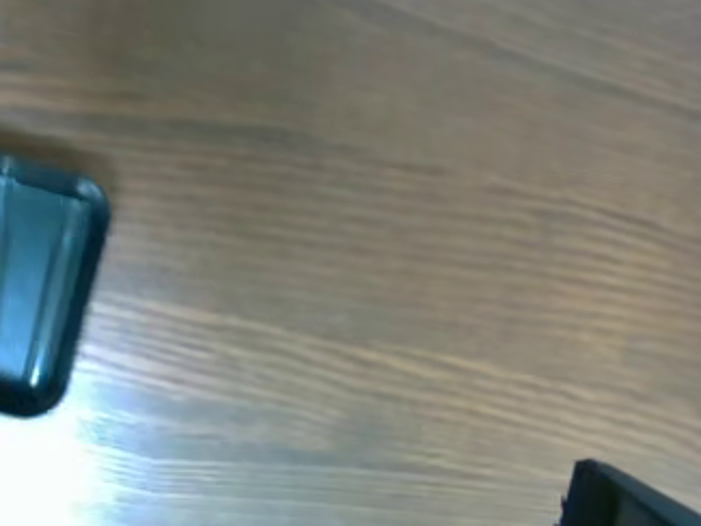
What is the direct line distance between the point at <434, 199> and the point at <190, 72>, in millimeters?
179 mm

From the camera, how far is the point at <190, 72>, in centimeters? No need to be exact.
42 cm

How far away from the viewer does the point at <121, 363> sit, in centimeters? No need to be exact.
40 cm

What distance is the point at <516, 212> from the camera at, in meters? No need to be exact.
0.51 m

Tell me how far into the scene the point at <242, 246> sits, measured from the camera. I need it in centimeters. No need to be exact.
43 cm

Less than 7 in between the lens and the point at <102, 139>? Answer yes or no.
No

